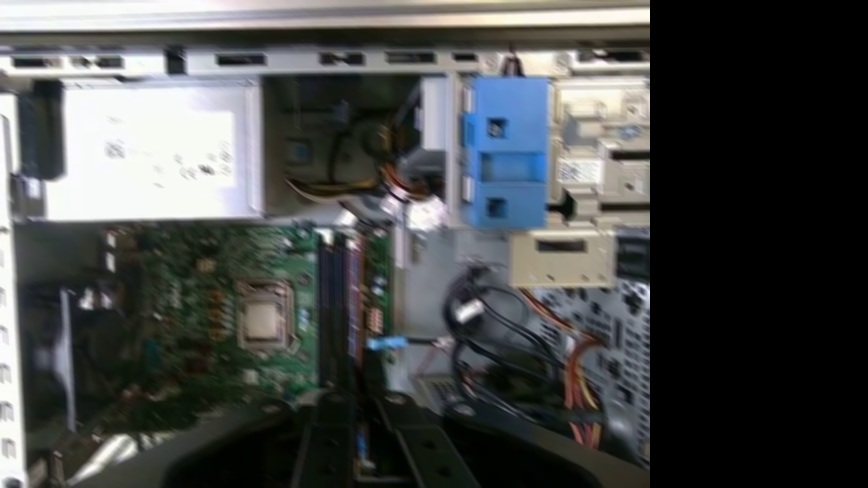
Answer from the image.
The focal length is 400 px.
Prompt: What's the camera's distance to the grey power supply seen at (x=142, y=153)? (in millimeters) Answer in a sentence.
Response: The grey power supply seen at (x=142, y=153) has a depth from the camera of 231 mm.

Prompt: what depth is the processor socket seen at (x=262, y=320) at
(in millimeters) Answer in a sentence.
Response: Relative to the camera, the processor socket seen at (x=262, y=320) sits at a depth of 379 mm.

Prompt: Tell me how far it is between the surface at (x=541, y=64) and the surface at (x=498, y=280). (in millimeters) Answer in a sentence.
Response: The straight-line distance between the surface at (x=541, y=64) and the surface at (x=498, y=280) is 226 mm.

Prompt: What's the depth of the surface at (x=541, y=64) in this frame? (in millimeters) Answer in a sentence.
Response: The distance between the lens and the surface at (x=541, y=64) is 217 mm.

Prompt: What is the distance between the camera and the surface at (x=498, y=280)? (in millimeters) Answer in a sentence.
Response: The range from the camera to the surface at (x=498, y=280) is 394 mm.

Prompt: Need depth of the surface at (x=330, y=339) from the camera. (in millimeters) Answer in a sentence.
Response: Relative to the camera, the surface at (x=330, y=339) sits at a depth of 378 mm.

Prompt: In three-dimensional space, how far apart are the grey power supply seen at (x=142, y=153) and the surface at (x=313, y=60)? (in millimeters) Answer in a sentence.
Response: Between the grey power supply seen at (x=142, y=153) and the surface at (x=313, y=60), the distance is 111 mm.

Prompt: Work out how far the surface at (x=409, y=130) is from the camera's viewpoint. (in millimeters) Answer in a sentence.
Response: The surface at (x=409, y=130) appears at a camera distance of 270 mm.

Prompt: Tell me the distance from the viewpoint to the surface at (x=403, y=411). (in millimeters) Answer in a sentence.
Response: Looking through the camera, the surface at (x=403, y=411) is about 108 mm away.

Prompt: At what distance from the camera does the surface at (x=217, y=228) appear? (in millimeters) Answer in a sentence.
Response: From the viewpoint of this photo, the surface at (x=217, y=228) is 379 mm away.

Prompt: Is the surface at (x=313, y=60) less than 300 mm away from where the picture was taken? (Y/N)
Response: Y

